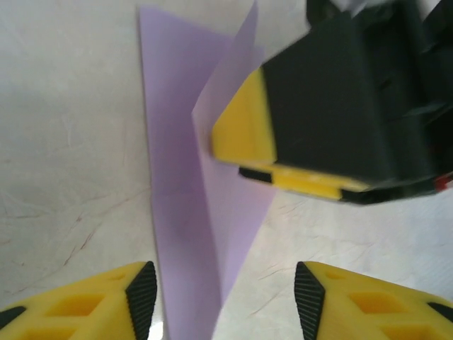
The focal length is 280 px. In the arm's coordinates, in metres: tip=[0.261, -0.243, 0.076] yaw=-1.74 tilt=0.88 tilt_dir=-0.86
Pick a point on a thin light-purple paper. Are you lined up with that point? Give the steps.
Thin light-purple paper: pixel (180, 212)
Where the gripper would land, going straight down: (152, 258)
Offset right in the image ~ 0.015 m
Offset up in the image ~ 0.023 m
Image right, in the arm's axes = (cos(yaw), sin(yaw)) = (cos(-1.74), sin(-1.74)) = (-0.168, -0.986)
Image up, in the arm's axes = (-sin(yaw), cos(yaw)) = (0.986, -0.168)
Move = offset right * image right + offset up * image up = 0.015 * (-0.168, -0.986) + 0.023 * (0.986, -0.168) = (0.020, -0.019) m
Goal = tip + move = (0.261, -0.243) + (0.020, -0.019) = (0.281, -0.262) m
Length of the move = sqrt(0.020**2 + (-0.019)**2) = 0.028 m
Lined up (within 0.02 m)? 0.028 >= 0.02, so no
